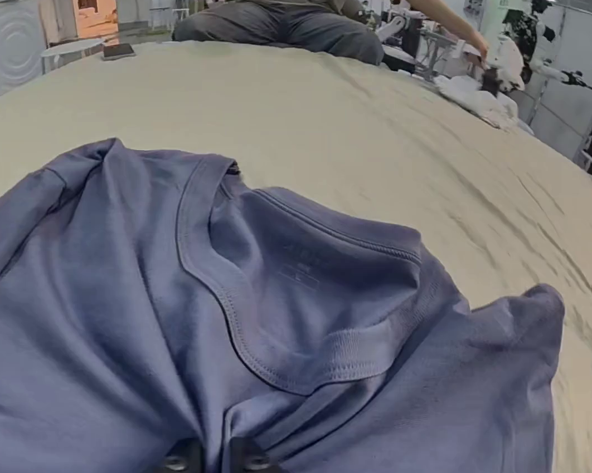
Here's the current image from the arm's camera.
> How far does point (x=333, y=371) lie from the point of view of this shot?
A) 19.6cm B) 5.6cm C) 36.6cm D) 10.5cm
D) 10.5cm
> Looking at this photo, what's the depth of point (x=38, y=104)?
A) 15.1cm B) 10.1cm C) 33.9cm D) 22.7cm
C) 33.9cm
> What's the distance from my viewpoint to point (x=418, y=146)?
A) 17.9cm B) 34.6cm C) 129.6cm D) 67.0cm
B) 34.6cm
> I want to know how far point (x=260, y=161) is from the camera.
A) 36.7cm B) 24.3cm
B) 24.3cm
